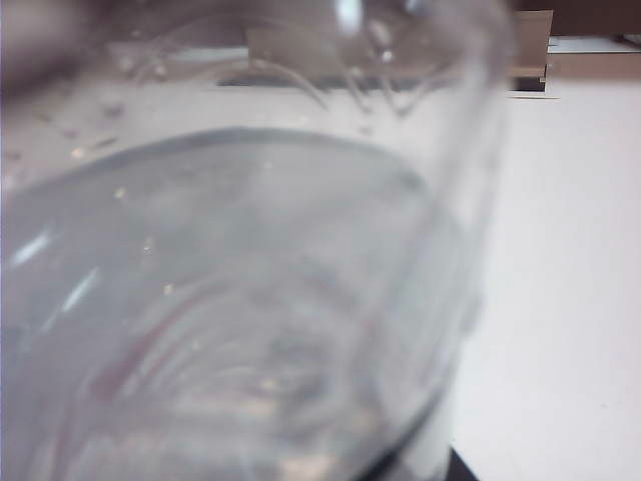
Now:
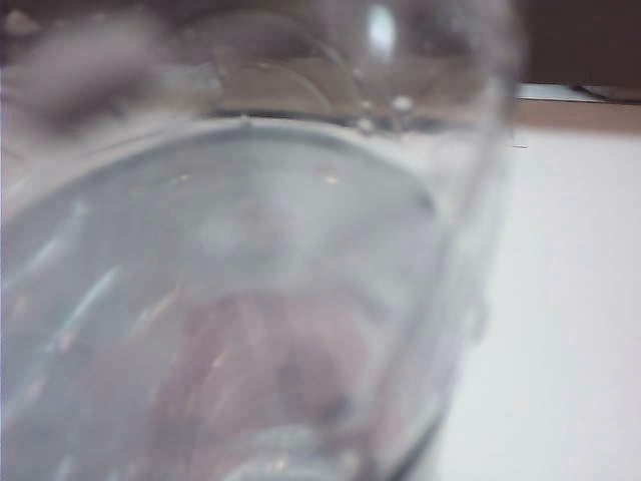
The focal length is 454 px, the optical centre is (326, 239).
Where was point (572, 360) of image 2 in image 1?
[583, 294]
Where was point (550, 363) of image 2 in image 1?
[558, 297]
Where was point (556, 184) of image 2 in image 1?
[586, 133]
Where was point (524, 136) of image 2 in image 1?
[556, 88]
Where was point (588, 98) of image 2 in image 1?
[629, 49]
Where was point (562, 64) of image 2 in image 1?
[600, 13]
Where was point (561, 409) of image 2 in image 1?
[565, 338]
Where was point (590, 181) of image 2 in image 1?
[624, 129]
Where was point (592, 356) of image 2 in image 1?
[605, 290]
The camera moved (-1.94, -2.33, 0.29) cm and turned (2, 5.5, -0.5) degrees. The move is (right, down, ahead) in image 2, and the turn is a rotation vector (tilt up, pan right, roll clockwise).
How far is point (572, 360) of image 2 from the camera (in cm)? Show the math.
Match in image 1: (583, 294)
Lens distortion: small
With the camera's turn undone = (583, 294) rotated by (-2, -5.5, 0.5) degrees = (529, 309)
Disparity in y = 309 − 360 = -51 px
Pixels from centre = 309 − 239 = 70 px
Depth = (focal length × move down − pixels from centre × move ahead) ÷ disparity = (454 × (-2.33) − 70 × 0.29) ÷ (-51) = (-1057.82 − 20.3) ÷ (-51) = -1078.12 ÷ (-51) = 21.1 cm
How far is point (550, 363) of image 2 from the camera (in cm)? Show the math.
Match in image 1: (558, 297)
Lens distortion: small
With the camera's turn undone = (558, 297) rotated by (-2, -5.5, 0.5) degrees = (506, 312)
Disparity in y = 312 − 363 = -51 px
Pixels from centre = 312 − 239 = 73 px
Depth = (focal length × move down − pixels from centre × move ahead) ÷ disparity = (454 × (-2.33) − 73 × 0.29) ÷ (-51) = (-1057.82 − 21.17) ÷ (-51) = -1078.99 ÷ (-51) = 21.2 cm
